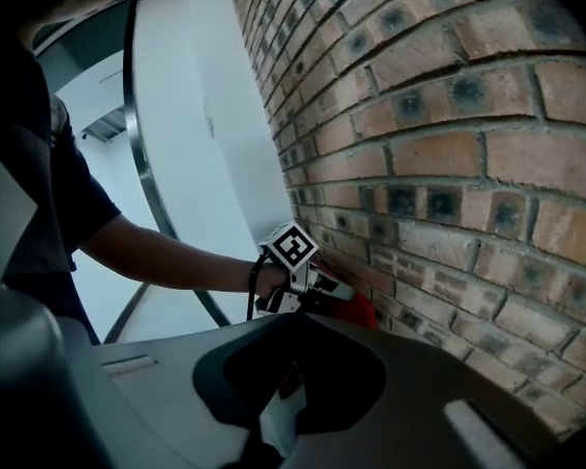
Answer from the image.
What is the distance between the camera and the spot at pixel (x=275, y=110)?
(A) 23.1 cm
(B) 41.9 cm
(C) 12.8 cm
(B) 41.9 cm
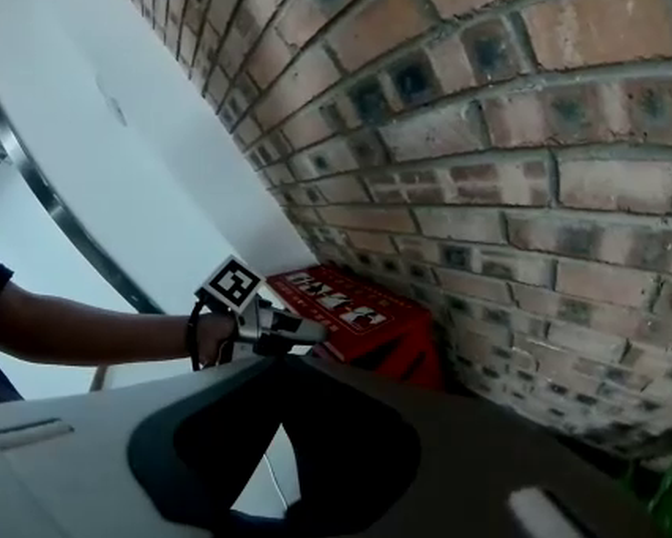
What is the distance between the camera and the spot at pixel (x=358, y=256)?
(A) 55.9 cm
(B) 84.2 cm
(A) 55.9 cm
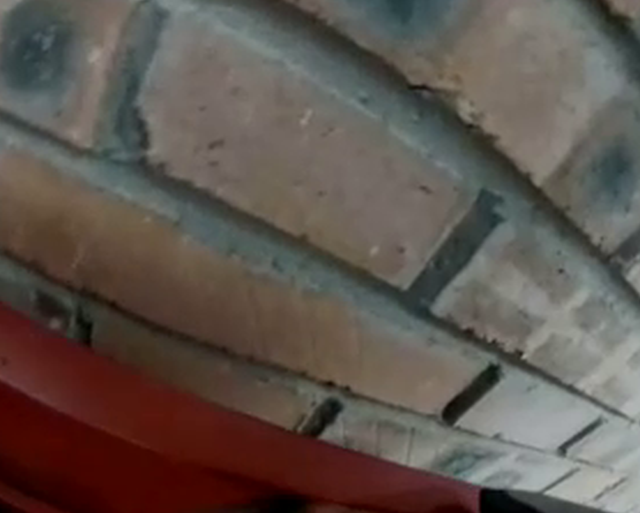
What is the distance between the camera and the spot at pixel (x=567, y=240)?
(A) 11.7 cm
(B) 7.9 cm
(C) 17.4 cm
(A) 11.7 cm
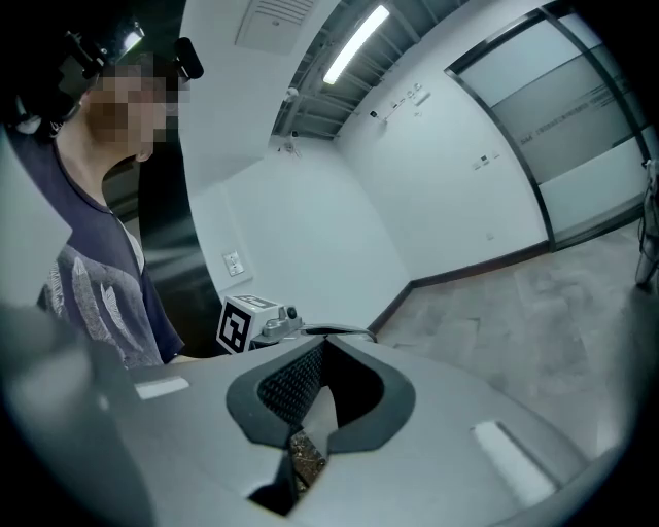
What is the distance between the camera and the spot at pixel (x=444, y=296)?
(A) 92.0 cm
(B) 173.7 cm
(B) 173.7 cm
